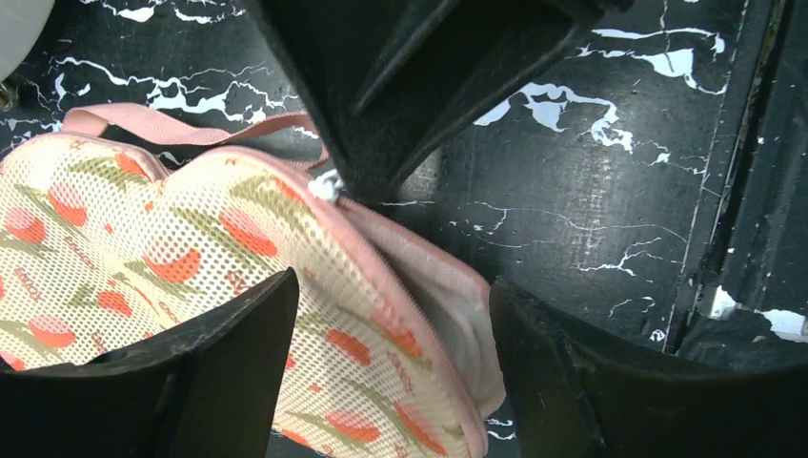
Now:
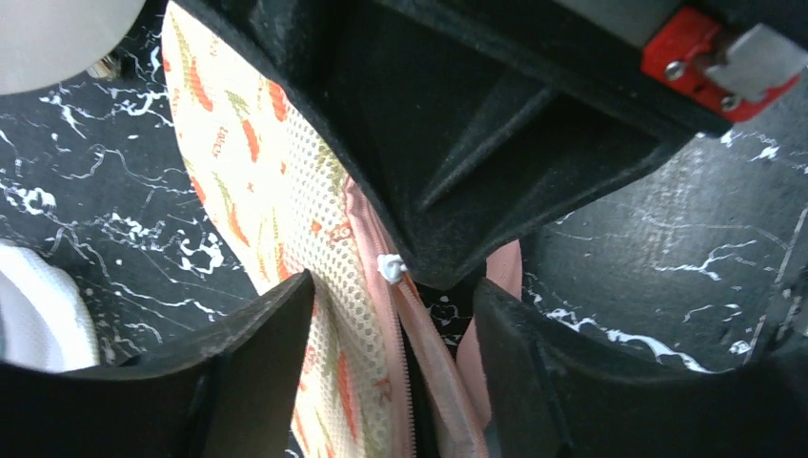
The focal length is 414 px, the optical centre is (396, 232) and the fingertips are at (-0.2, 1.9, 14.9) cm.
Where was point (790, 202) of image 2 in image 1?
[684, 201]
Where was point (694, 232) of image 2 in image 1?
[609, 233]
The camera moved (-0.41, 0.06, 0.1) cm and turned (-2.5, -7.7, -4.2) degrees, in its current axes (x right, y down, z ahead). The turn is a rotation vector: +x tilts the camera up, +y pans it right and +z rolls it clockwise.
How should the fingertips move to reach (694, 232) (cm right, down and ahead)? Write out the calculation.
Same point in image 1: (609, 233)
Lens distortion: small
Corrected for the turn = (609, 233) rotated by (2.5, 7.7, 4.2) degrees = (685, 233)
Parallax in x = 685 - 694 = -9 px, too small to triangulate
Depth by eye ≈ 19.2 cm
Right of the camera ≈ 14.0 cm
Down from the camera ≈ 0.0 cm
From the fingertips = (right, down, depth) - fingertips = (14.0, 0.0, 19.2) - (-0.2, 1.9, 14.9) = (14.2, -1.9, 4.3) cm
Between the fingers? no
